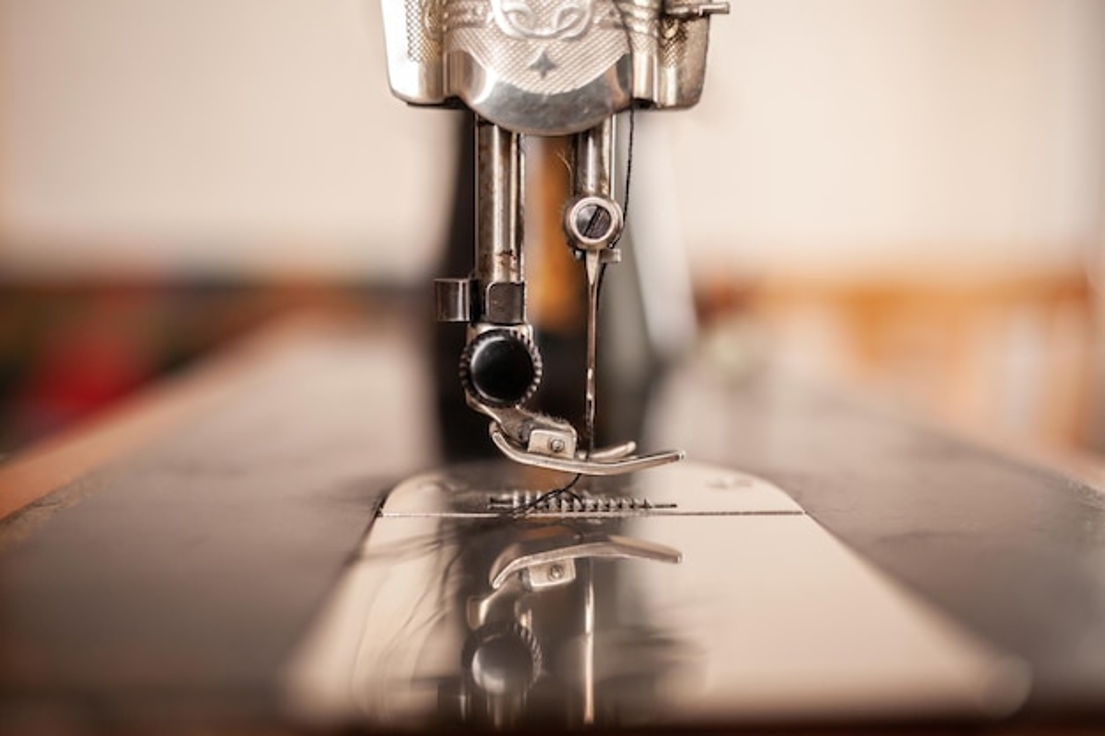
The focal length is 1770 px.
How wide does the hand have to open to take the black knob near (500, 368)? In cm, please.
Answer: 1.1 centimeters.
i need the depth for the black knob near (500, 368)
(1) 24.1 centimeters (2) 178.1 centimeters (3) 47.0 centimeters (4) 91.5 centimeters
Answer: 1
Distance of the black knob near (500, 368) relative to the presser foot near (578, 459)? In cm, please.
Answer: 1.9 centimeters.
